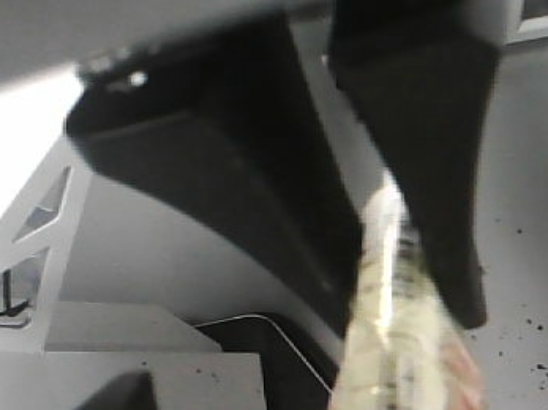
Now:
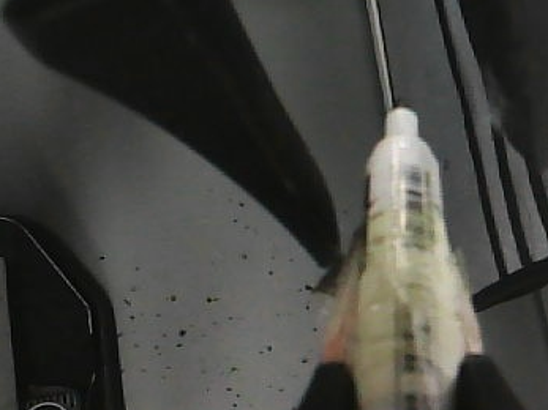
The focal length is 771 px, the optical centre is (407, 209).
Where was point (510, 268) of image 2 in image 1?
out of view
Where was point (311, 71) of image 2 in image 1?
[525, 148]
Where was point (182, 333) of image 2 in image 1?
out of view
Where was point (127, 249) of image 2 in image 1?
hidden
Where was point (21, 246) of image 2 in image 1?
[273, 340]
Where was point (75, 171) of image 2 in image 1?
hidden
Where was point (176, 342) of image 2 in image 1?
out of view
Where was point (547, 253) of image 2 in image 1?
out of view
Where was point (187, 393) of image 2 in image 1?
out of view
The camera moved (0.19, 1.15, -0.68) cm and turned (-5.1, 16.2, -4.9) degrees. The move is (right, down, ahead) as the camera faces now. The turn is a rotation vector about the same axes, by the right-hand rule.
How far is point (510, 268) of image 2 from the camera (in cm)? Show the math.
In image 1: out of view, so can't triangulate
Depth ≈ 49.8 cm
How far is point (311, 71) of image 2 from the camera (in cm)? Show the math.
In image 1: (525, 148)
Lens distortion: small
Without the rotation = (525, 148) rotated by (5.1, -16.2, 4.9) degrees = (314, 79)
Parallax in y = 79 - 71 = 8 px, too small to triangulate
Depth ≈ 117.7 cm
